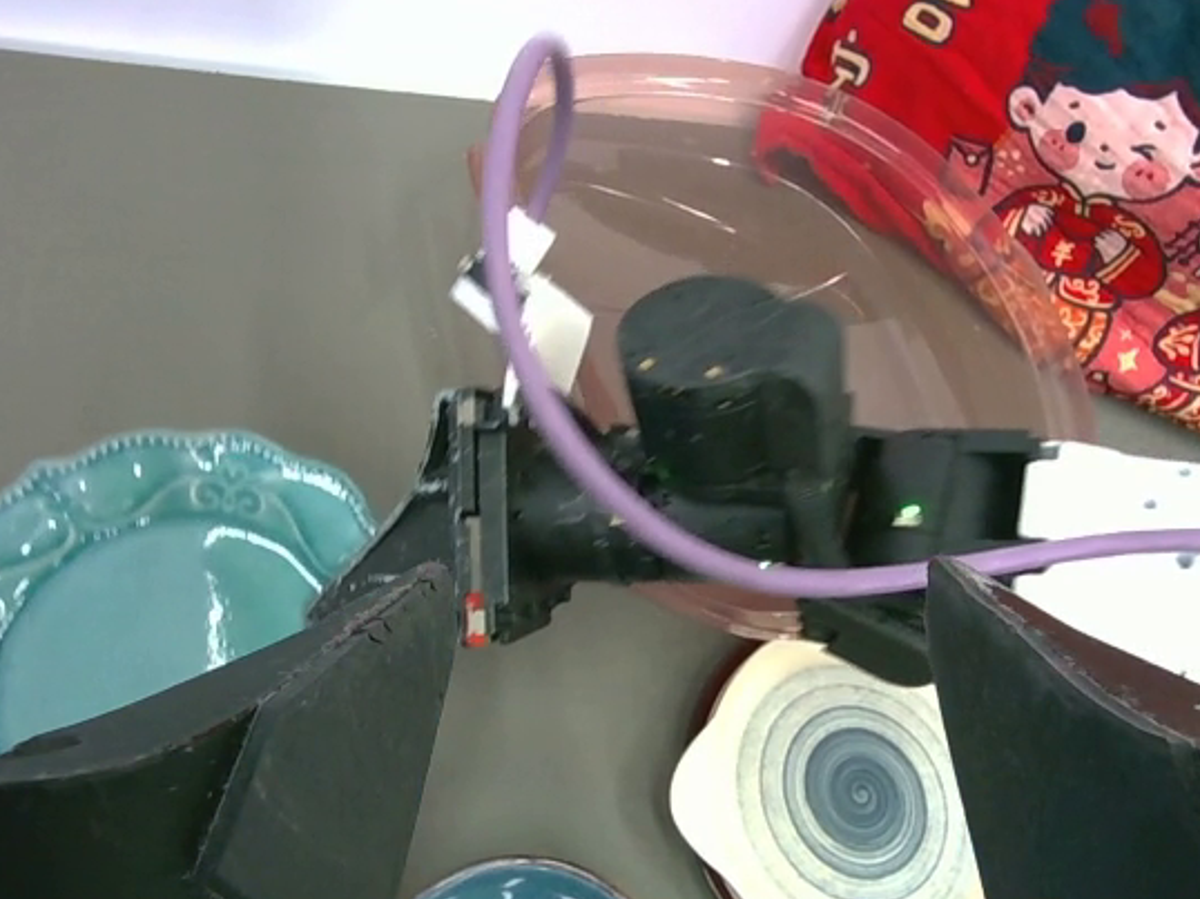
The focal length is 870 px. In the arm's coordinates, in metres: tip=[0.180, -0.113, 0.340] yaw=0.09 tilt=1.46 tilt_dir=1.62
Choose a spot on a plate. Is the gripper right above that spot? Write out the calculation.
Plate: pixel (139, 605)
Spot straight below the gripper: (507, 850)
Offset right in the image ~ -0.169 m
Offset up in the image ~ 0.093 m
Image right, in the arm's axes = (cos(yaw), sin(yaw)) = (cos(0.09), sin(0.09)) = (0.996, 0.090)
Image up, in the arm's axes = (-sin(yaw), cos(yaw)) = (-0.090, 0.996)
Move = offset right * image right + offset up * image up = -0.169 * (0.996, 0.090) + 0.093 * (-0.090, 0.996) = (-0.177, 0.077) m
Target = tip + move = (0.180, -0.113) + (-0.177, 0.077) = (0.003, -0.036) m
Distance to move = sqrt((-0.177)**2 + 0.077**2) = 0.193 m
Lined up (within 0.02 m)? 0.193 >= 0.02, so no
